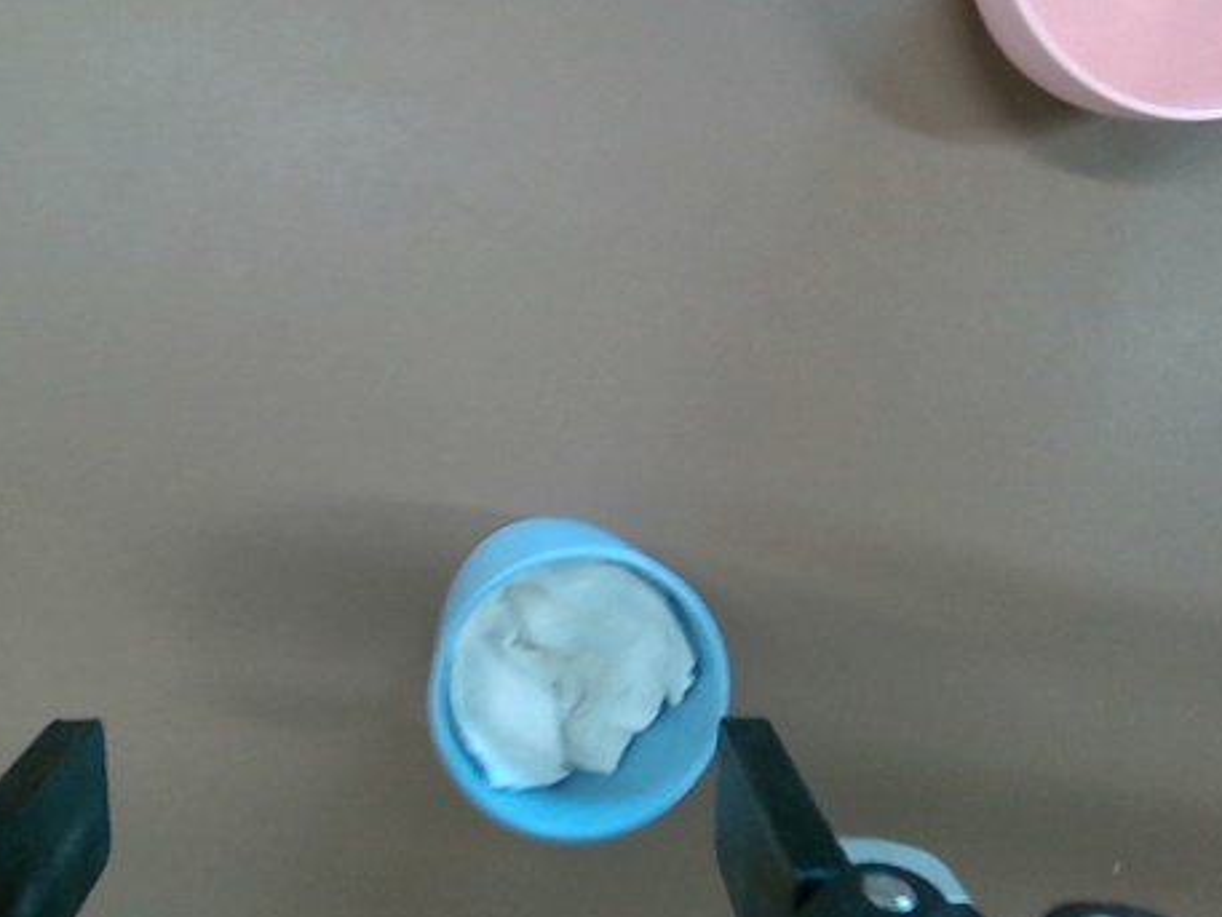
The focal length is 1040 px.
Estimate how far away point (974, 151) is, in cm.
38.0
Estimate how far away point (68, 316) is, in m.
0.36
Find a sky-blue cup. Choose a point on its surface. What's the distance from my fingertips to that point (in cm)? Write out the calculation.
Where the fingertips would meet: at (414, 740), depth ≈ 16.4 cm
Sky-blue cup: at (586, 806), depth ≈ 28.7 cm
Ahead = object depth - fingertip depth = 28.7 - 16.4 = 12.3 cm
Right of the fingertips ≈ 4.0 cm
Down from the fingertips ≈ 6.5 cm
Straight-line distance = √(ahead² + right² + down²) = √(12.3² + 4.0² + 6.5²) = 14.5 cm
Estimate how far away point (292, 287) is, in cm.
36.6
